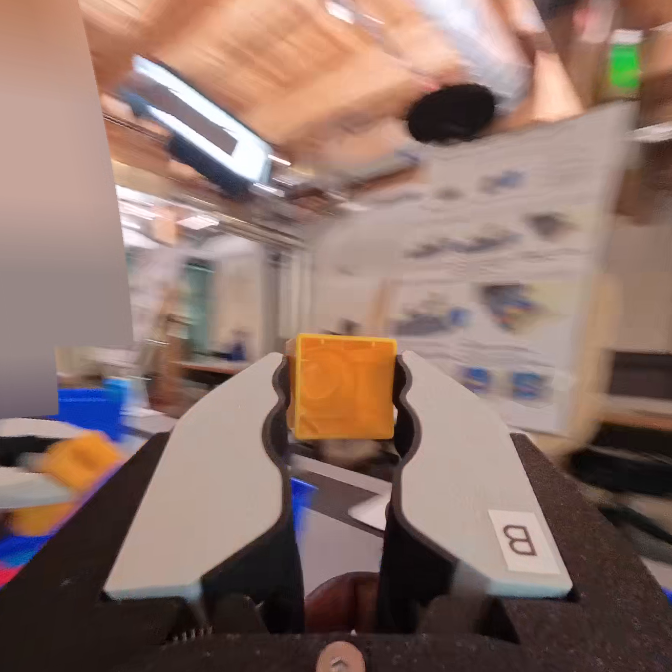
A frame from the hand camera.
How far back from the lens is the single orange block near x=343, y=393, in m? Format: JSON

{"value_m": 0.12}

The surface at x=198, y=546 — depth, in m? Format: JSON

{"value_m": 0.07}

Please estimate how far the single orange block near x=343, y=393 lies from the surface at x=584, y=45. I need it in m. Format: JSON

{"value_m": 3.30}

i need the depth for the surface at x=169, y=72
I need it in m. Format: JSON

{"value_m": 0.91}

